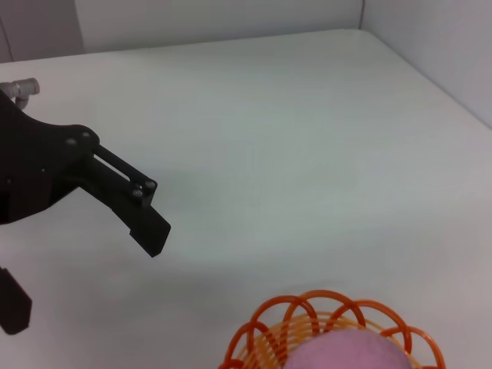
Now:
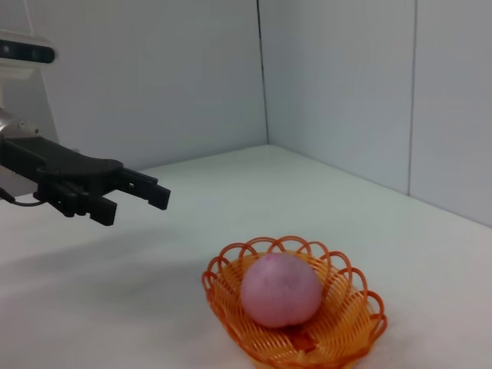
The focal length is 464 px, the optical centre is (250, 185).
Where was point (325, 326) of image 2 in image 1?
out of view
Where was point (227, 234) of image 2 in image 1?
[277, 213]
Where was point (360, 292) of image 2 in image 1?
out of view
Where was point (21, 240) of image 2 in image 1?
out of view
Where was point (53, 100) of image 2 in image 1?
out of view
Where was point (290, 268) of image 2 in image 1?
out of view
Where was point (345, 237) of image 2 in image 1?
[460, 267]
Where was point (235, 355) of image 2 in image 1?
out of view
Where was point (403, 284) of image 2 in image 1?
out of view
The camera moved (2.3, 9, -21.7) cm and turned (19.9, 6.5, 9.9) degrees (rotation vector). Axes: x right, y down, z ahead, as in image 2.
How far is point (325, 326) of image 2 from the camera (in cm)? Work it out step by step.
Same point in image 1: out of view, so can't triangulate
Depth ~ 37.2 cm
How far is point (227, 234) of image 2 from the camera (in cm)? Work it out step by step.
Same point in image 1: (277, 213)
Lens distortion: small
Corrected for the turn = (277, 213) rotated by (-19.9, -6.5, -9.9) degrees = (244, 384)
Parallax in y = 384 - 234 = 150 px
Pixels from centre = 384 - 185 = 199 px
Depth = (focal length * move down - pixels from centre * move ahead) / parallax = (464 * 9 - 199 * (-21.7)) / 150 = (4176 - (-4318.3)) / 150 = 8494.3 / 150 = 56.6 cm
